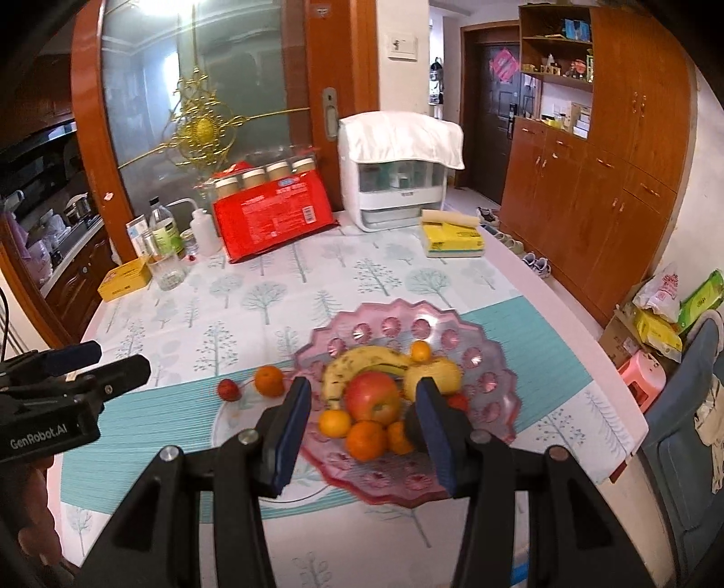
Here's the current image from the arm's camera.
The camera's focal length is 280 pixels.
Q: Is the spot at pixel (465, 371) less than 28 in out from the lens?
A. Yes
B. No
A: A. Yes
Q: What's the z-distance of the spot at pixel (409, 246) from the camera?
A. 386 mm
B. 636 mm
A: B. 636 mm
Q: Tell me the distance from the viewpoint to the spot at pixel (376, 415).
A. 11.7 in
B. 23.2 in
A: A. 11.7 in
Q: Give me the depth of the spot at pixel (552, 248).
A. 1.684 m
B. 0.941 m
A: A. 1.684 m
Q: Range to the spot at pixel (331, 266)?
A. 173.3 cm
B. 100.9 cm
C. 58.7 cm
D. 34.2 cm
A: C. 58.7 cm
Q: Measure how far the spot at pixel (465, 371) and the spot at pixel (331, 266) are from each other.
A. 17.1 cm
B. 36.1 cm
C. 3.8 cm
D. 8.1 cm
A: B. 36.1 cm
